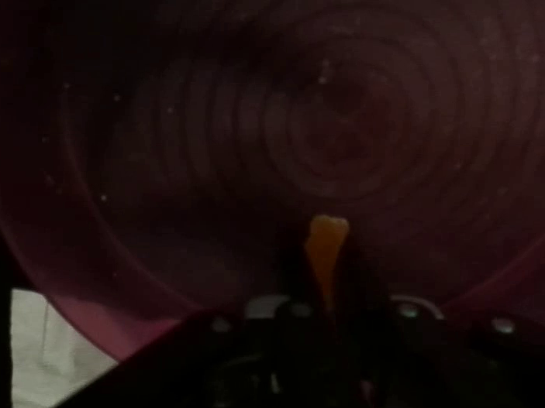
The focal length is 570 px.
Question: Depth to the surface at 435,251, please.
Answer: Estimated at 0.182 meters.

Question: Length of the straight line joining the surface at 336,385 and the surface at 435,251?
Answer: I'd say 0.097 meters.

Question: How far away does the surface at 528,50 sit from the point where this was shot?
Answer: The surface at 528,50 sits about 0.157 meters away.

